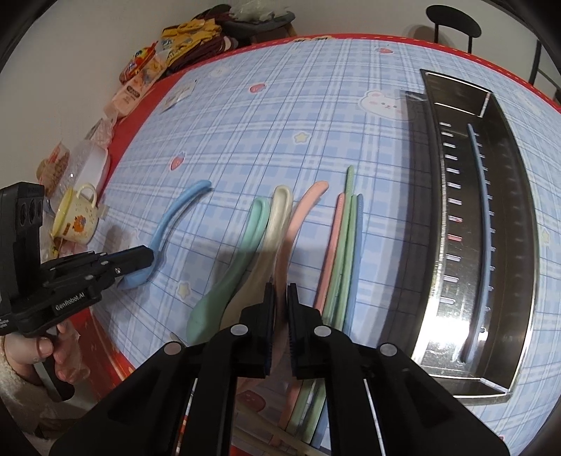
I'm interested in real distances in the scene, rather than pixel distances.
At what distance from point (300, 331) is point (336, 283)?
71 mm

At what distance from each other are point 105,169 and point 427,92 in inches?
22.27

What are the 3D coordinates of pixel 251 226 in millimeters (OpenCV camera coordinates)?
(-24, -5, 180)

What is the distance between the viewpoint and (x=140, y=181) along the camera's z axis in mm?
285

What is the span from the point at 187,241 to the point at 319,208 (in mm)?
134

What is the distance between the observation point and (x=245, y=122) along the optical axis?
0.243 meters

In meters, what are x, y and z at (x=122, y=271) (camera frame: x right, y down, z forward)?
(-0.134, 0.033, 0.147)

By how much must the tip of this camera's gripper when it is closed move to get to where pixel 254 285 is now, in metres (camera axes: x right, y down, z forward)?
(-0.019, 0.002, 0.027)

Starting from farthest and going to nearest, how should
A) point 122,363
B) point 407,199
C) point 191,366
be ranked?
point 122,363, point 407,199, point 191,366

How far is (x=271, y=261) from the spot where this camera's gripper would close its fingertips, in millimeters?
38

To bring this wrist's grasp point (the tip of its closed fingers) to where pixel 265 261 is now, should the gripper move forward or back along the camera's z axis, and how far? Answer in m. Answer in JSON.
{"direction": "forward", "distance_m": 0.034}

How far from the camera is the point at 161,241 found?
22.0 centimetres

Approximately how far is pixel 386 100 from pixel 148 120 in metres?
0.478

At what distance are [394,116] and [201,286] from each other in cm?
25.4

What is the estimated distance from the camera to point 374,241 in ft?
0.483

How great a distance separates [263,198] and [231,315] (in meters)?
0.103

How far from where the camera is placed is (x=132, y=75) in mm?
443

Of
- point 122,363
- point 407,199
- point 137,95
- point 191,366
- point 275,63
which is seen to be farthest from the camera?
point 137,95

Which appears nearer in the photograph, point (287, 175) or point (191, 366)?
point (191, 366)

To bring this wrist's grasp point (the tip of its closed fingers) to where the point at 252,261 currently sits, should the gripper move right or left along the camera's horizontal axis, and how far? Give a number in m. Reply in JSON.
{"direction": "left", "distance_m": 0.023}

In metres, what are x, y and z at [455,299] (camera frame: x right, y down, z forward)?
(0.126, 0.047, 0.110)

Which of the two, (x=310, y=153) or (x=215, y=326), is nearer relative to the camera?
(x=215, y=326)

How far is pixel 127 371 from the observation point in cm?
17.8

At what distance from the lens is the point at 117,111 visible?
46.2 cm

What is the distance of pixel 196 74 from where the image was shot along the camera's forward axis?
15.43 inches

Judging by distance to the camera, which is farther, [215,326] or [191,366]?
[215,326]

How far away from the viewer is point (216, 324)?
0.152 m
